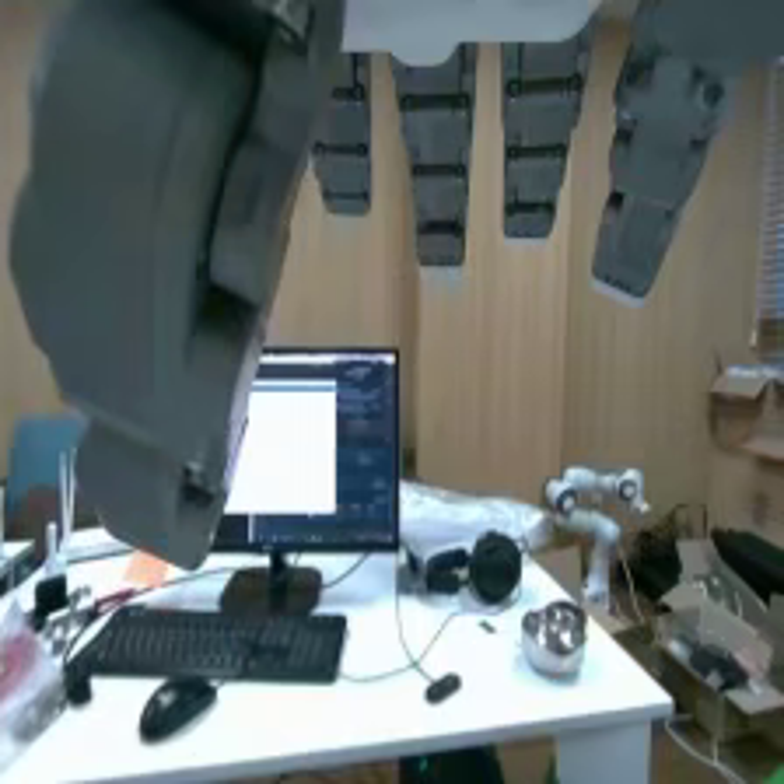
estimated depth of the open cardboard box:
69.9 inches.
viewer distance to the dark holder:
36.9 inches.
depth to the keyboard:
32.7 inches.
the shiny metal vessel z distance from camera:
32.0 inches.
the keyboard → the dark holder length:
15.1 inches.
